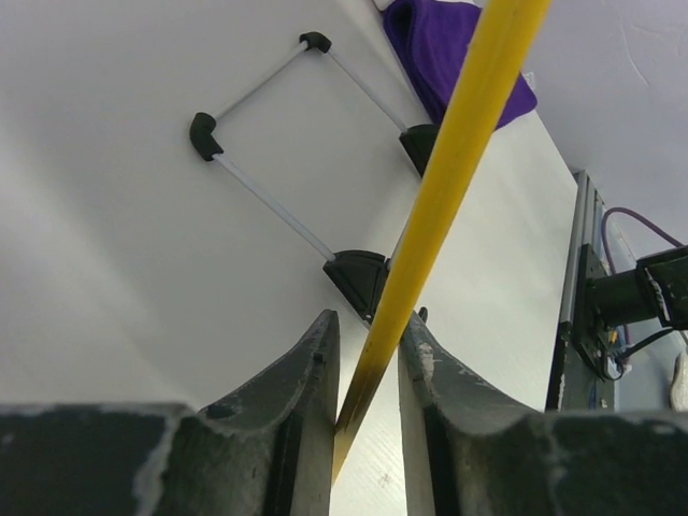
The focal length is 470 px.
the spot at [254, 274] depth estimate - 0.241 m
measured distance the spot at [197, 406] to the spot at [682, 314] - 0.501 m
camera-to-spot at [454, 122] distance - 0.062 m
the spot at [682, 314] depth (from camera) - 0.469 m
